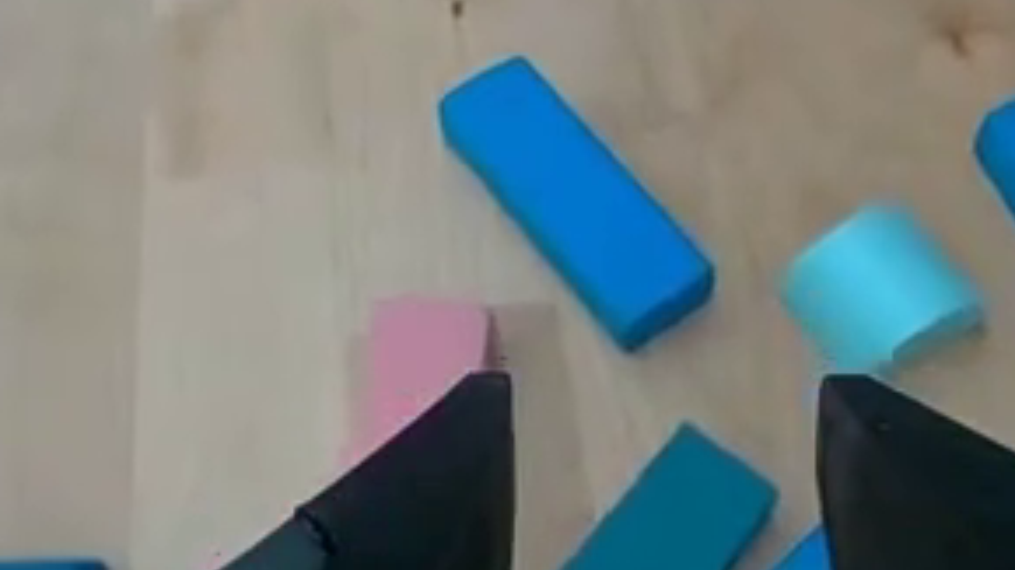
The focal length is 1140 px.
Supposing the image were spun a quarter turn four times, would the pink block near (428, 333) lie to the right or left of the blue cylinder near (880, 298)?
(a) left
(b) right
=> (a)
If the pink block near (428, 333) shifted slightly right in the frame, would the horizontal distance between the pink block near (428, 333) and the blue cylinder near (880, 298) shrink?
(a) no
(b) yes
=> (b)
